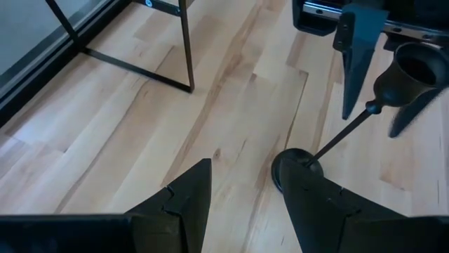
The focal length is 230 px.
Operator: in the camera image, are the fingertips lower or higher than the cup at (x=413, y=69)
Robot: The fingertips are lower in the camera image.
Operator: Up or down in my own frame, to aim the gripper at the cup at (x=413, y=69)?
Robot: Go up.
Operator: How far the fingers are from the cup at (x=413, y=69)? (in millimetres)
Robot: 113 mm in a straight line.
